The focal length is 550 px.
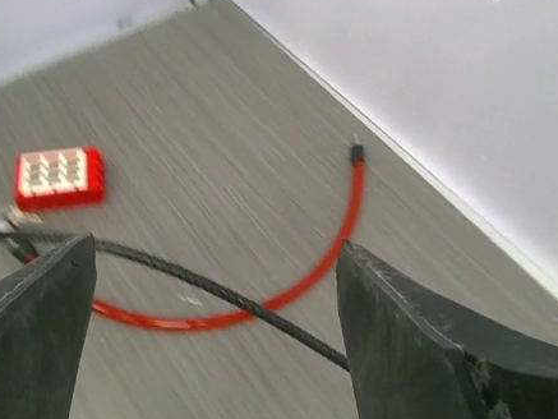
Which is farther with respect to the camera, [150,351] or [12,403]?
[150,351]

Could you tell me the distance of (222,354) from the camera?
0.562 meters

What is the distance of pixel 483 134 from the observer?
24.88 inches

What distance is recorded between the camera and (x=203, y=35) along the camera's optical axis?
83.3 cm

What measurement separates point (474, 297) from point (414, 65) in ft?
0.888

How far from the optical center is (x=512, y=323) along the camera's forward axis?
61.4 centimetres

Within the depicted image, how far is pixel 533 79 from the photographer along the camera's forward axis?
55.2 centimetres

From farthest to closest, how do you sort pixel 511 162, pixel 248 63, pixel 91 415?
pixel 248 63 → pixel 511 162 → pixel 91 415

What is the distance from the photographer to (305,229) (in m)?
0.655

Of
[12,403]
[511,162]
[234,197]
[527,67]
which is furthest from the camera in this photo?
[234,197]

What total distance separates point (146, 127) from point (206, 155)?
94mm

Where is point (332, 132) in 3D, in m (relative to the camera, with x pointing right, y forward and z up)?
(0.069, 0.743, 0.103)

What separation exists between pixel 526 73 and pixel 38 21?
26.14 inches

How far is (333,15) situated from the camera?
725 millimetres

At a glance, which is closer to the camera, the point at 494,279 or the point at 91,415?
the point at 91,415

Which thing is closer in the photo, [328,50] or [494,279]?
[494,279]

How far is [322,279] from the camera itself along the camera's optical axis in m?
0.619

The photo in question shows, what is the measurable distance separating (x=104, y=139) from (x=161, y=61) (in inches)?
6.51

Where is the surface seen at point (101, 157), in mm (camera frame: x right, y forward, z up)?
(-217, 653, 63)

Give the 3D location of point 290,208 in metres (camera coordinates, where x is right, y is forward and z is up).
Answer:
(0.012, 0.668, 0.001)

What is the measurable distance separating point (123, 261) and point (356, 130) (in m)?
0.351

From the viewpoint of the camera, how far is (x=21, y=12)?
762 mm

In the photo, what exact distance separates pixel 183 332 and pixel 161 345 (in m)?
0.026
